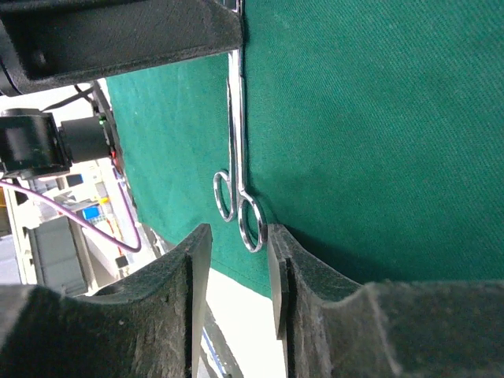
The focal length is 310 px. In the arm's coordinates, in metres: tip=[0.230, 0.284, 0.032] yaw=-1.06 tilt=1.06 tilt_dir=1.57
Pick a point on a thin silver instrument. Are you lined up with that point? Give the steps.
Thin silver instrument: at (235, 177)
Spot straight below the gripper: (255, 222)
Gap right in the picture ≈ -0.020 m
Gap up in the picture ≈ 0.017 m
Picture right, in the arm's axes = (cos(yaw), sin(yaw)) = (cos(-1.06), sin(-1.06)) = (0.489, -0.872)
Picture up, in the arm's axes = (-sin(yaw), cos(yaw)) = (0.872, 0.489)
Move = gap right × picture right + gap up × picture up = -0.020 × (0.489, -0.872) + 0.017 × (0.872, 0.489) = (0.005, 0.026) m
New position = tip + move = (0.230, 0.284) + (0.005, 0.026) = (0.235, 0.310) m
Length of the move = √(0.005² + 0.026²) = 0.026 m
Lined up (within 0.02 m)? 0.026 ≥ 0.02, so no
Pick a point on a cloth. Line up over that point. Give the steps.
Cloth: at (375, 98)
Spot straight below the gripper: (255, 222)
Gap right in the picture ≈ 0.054 m
Gap up in the picture ≈ 0.067 m
Picture right, in the arm's axes = (cos(yaw), sin(yaw)) = (cos(-1.06), sin(-1.06)) = (0.489, -0.872)
Picture up, in the arm's axes = (-sin(yaw), cos(yaw)) = (0.872, 0.489)
Move = gap right × picture right + gap up × picture up = 0.054 × (0.489, -0.872) + 0.067 × (0.872, 0.489) = (0.085, -0.014) m
New position = tip + move = (0.230, 0.284) + (0.085, -0.014) = (0.315, 0.270) m
Length of the move = √(0.085² + (-0.014)²) = 0.086 m
Already lined up (within 0.02 m)? 0.086 ≥ 0.02, so no
